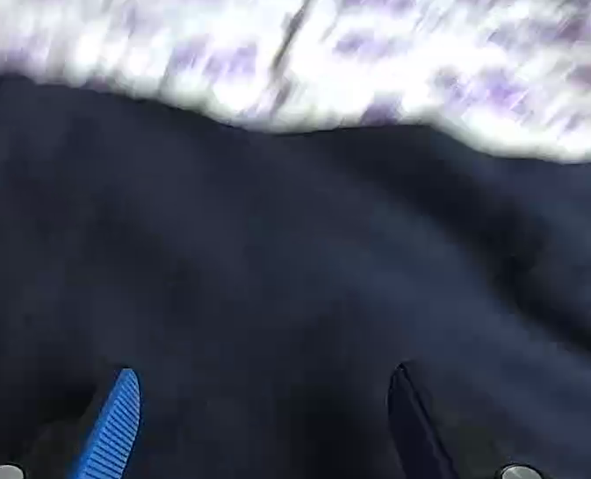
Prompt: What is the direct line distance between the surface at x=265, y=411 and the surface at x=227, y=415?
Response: 9 mm.

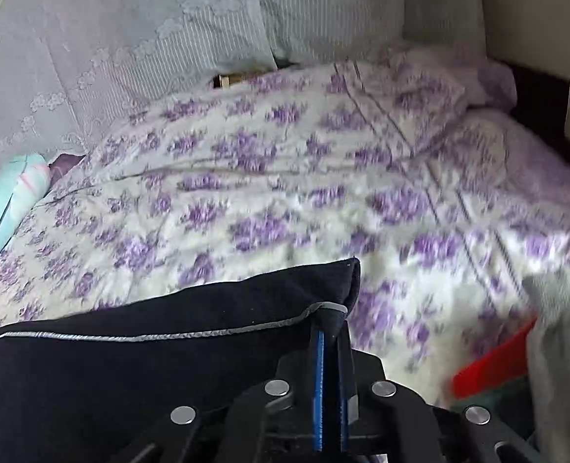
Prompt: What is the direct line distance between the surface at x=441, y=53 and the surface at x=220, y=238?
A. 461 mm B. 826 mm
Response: A.

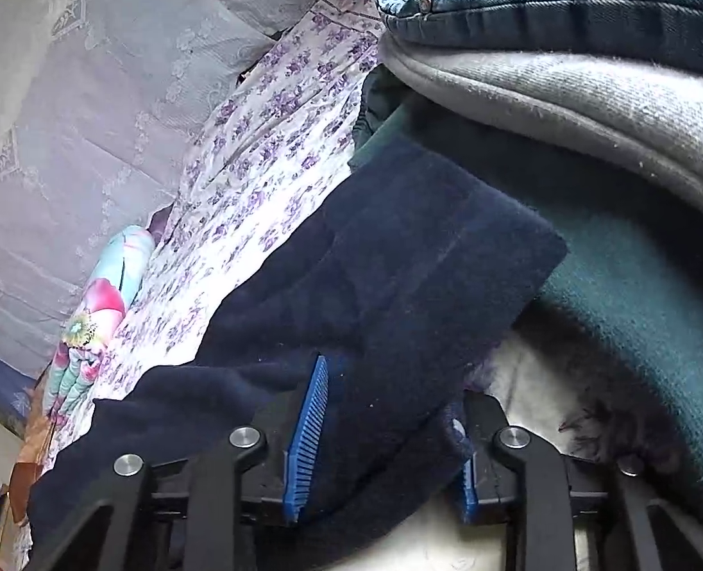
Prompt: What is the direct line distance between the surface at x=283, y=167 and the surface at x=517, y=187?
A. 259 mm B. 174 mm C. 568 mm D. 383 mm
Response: D.

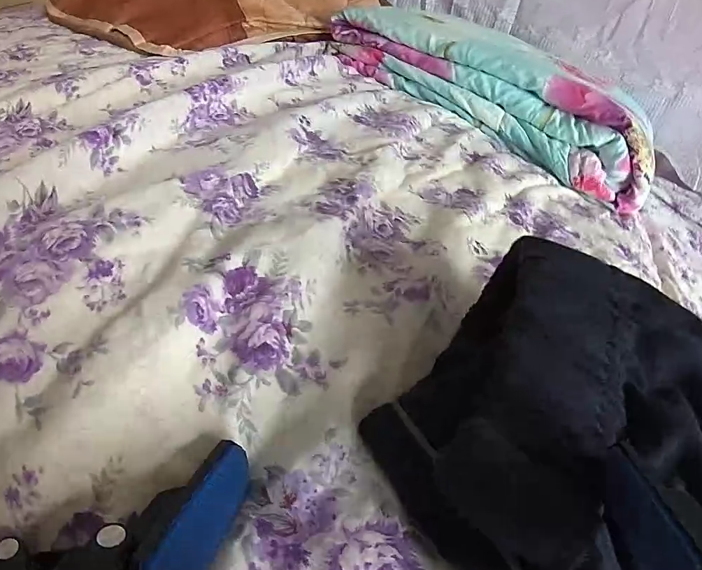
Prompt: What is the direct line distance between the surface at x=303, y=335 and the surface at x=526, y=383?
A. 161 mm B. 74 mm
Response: B.

